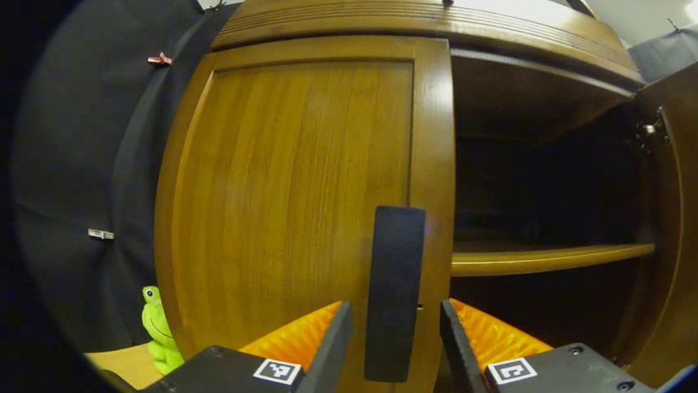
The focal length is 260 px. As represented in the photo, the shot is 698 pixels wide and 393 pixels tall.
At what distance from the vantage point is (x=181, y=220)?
0.694ft

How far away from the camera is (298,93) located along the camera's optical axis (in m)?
0.212

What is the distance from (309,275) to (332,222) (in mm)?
52

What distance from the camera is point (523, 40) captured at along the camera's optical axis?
0.177 m

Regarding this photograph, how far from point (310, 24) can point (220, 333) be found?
1.206 ft

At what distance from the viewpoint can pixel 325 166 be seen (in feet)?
0.662

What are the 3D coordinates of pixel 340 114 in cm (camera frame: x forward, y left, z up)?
(20.5, 0.9, 7.7)

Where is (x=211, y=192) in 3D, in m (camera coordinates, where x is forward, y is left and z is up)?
(0.212, 0.125, 0.002)

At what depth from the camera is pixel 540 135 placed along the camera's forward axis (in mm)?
413

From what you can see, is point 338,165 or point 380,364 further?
point 338,165

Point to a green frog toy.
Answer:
[157, 326]

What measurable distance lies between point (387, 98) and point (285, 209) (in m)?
0.132

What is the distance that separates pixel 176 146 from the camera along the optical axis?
21.7cm

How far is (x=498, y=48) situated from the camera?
19.2cm

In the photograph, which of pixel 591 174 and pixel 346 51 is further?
pixel 591 174

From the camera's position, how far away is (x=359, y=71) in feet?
0.676

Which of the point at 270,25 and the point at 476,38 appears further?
the point at 270,25

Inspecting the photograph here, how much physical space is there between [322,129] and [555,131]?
449 millimetres
